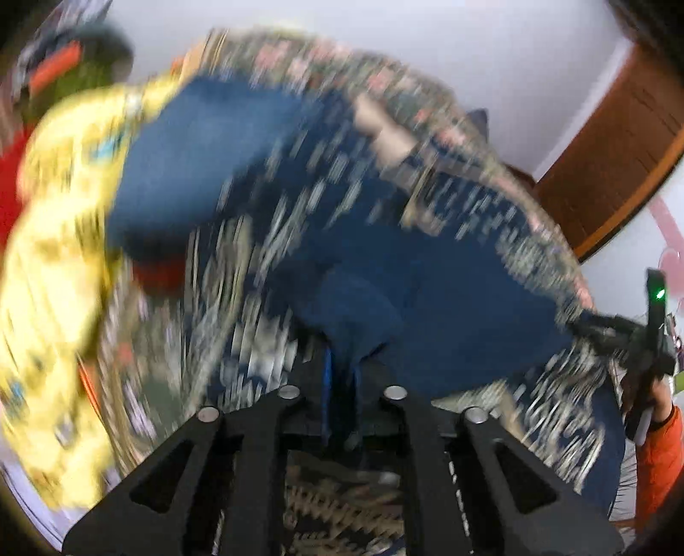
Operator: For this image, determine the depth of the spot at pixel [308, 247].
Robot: Roughly 6.3 in
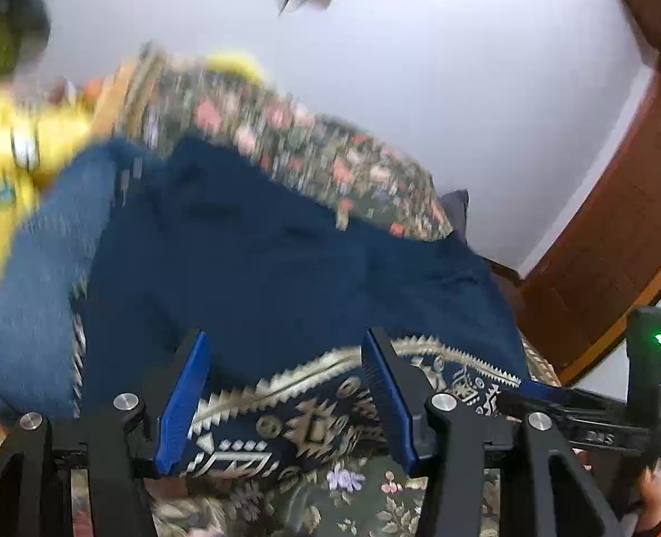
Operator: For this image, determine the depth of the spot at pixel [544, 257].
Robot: Roughly 79.1 in
